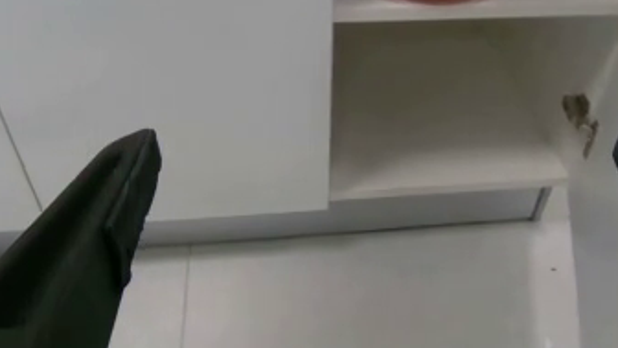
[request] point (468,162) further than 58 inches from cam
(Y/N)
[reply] N.
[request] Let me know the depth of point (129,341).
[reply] 32.5 inches.
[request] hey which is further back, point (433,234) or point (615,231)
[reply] Point (433,234).
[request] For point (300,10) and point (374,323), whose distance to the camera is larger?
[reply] Point (374,323).
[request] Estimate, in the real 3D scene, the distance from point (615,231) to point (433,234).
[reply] 10.4 inches.
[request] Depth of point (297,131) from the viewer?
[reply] 30.3 inches.
